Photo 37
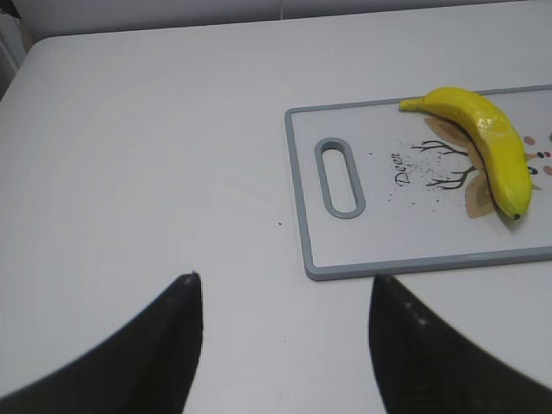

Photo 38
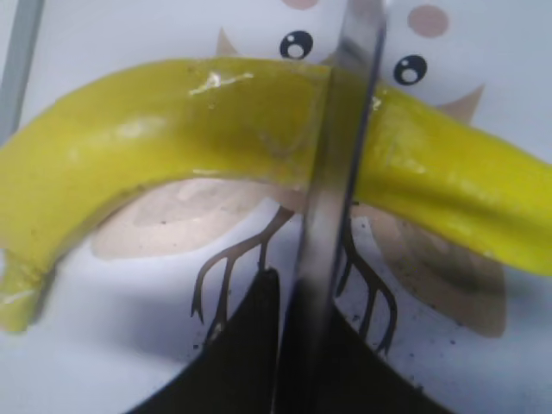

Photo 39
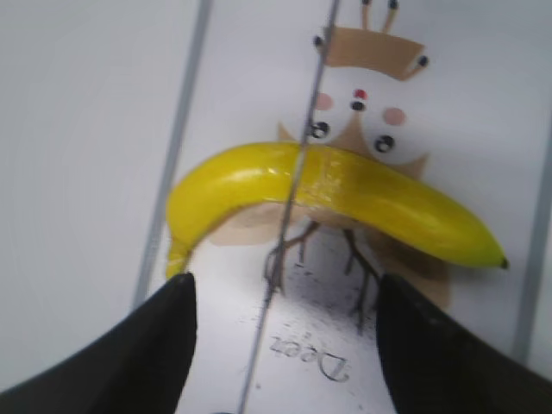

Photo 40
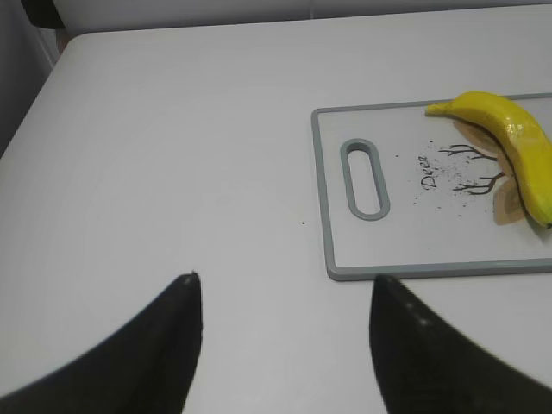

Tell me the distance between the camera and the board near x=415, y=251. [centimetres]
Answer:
approximately 38.4 centimetres
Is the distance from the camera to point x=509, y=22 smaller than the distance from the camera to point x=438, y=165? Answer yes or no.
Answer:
no
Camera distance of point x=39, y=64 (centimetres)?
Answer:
approximately 68.8 centimetres
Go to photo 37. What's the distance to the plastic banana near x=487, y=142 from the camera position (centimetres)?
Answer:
approximately 42.7 centimetres
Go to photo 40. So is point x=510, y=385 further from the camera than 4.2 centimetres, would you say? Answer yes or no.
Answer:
yes
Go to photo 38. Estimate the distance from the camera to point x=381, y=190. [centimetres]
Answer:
approximately 11.5 centimetres
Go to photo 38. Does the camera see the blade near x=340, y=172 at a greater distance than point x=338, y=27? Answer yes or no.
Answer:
no
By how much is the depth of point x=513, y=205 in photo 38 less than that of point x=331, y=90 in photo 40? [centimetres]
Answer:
43.1 centimetres
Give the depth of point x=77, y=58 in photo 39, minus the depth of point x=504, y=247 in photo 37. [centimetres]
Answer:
-9.8 centimetres
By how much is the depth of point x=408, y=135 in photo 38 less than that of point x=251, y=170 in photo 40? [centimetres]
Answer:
35.6 centimetres
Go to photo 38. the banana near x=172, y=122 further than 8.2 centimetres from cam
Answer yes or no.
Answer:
yes
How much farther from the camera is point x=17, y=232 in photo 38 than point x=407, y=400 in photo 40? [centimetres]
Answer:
2.6 centimetres
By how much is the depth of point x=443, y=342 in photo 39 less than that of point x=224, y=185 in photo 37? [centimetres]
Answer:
36.7 centimetres
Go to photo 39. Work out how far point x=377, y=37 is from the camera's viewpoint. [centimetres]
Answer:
approximately 25.6 centimetres
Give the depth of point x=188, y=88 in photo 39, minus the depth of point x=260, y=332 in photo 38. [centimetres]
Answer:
18.3 centimetres
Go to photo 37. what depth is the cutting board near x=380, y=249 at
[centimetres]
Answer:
approximately 38.6 centimetres
